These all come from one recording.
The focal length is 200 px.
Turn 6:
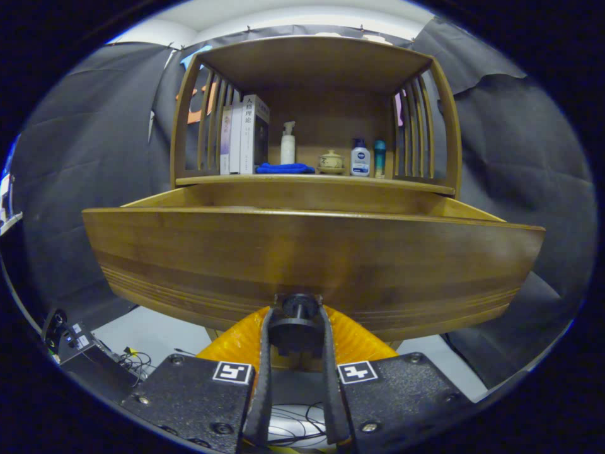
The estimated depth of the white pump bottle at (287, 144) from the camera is 583 mm.
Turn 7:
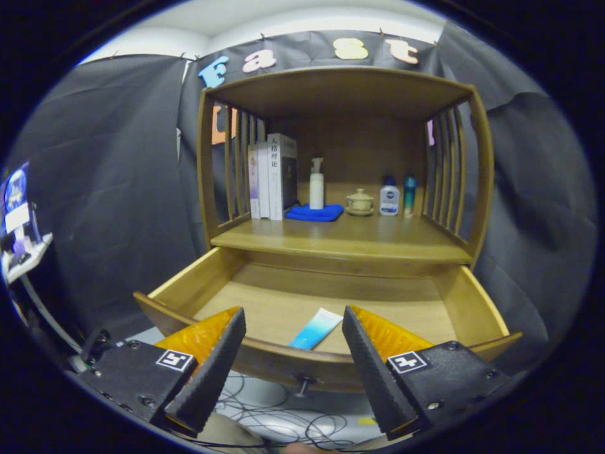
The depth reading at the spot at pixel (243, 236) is 429 mm.
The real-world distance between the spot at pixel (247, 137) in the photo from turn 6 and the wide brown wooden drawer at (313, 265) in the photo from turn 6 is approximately 482 mm.
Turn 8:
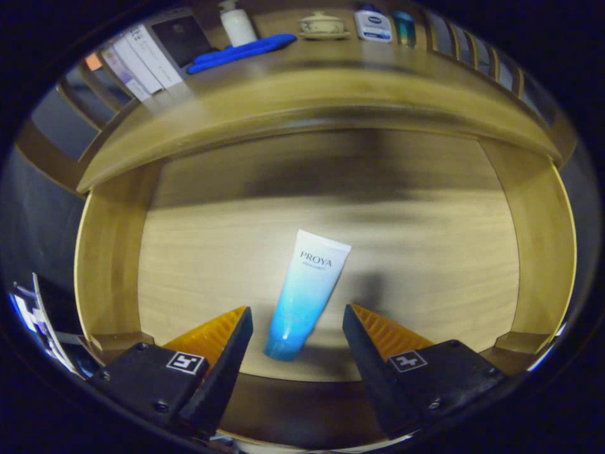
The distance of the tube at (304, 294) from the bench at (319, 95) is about 162 mm.
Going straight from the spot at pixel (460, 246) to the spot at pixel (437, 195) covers 66 mm.
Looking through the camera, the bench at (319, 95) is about 90 mm away.
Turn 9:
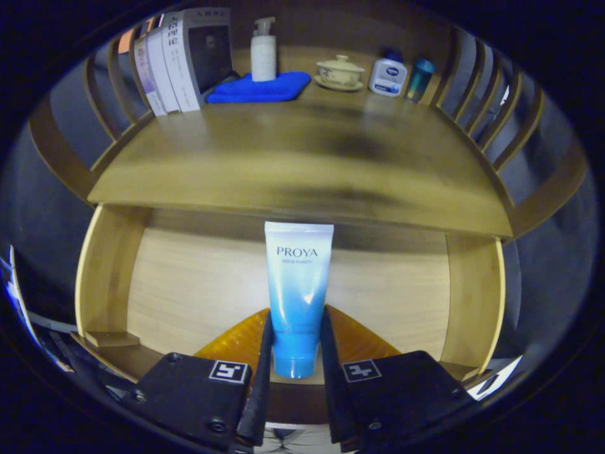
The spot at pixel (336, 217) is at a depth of 148 mm.
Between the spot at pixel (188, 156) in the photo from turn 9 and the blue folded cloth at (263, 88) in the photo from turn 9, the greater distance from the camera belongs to the blue folded cloth at (263, 88) in the photo from turn 9.
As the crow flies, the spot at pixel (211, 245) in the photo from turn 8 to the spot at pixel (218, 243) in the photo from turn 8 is 9 mm.
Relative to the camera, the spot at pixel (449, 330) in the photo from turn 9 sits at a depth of 197 mm.
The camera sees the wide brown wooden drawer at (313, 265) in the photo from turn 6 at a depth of 142 mm.
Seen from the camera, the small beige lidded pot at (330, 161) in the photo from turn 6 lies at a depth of 565 mm.
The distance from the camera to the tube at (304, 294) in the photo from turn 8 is 157 mm.
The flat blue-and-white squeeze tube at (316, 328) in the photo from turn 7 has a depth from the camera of 297 mm.
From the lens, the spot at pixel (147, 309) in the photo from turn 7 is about 204 mm away.
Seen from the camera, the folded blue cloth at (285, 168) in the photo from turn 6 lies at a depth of 518 mm.
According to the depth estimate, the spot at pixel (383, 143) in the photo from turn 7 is 568 mm from the camera.
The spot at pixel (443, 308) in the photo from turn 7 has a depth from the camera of 299 mm.
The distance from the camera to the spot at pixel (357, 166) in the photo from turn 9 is 173 mm.
